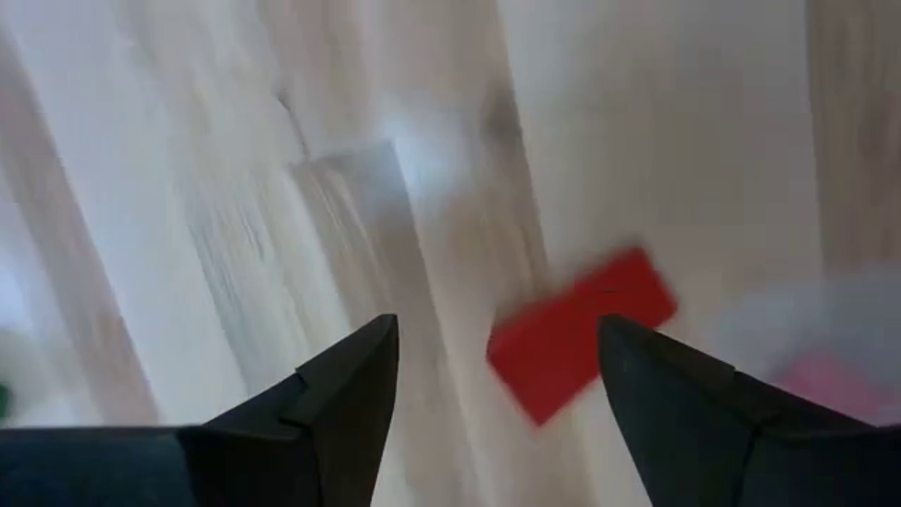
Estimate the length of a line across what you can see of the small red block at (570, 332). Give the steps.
Real size: about 6.4 cm
Edge pixels: (506, 385), (652, 266)
Size in the image = sqrt((652 - 506)^2 + (385 - 266)^2) = 188 px
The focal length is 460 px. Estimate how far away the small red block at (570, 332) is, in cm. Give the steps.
Depth = focal length * real size / size in the image = 460 * 6.4 / 188 = 15.7 cm
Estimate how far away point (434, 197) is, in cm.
16.0
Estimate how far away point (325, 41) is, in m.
0.153
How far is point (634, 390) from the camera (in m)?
0.088
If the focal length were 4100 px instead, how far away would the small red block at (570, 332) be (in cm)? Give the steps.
Depth = focal length * real size / size in the image = 4100 * 6.4 / 188 = 139.6 cm
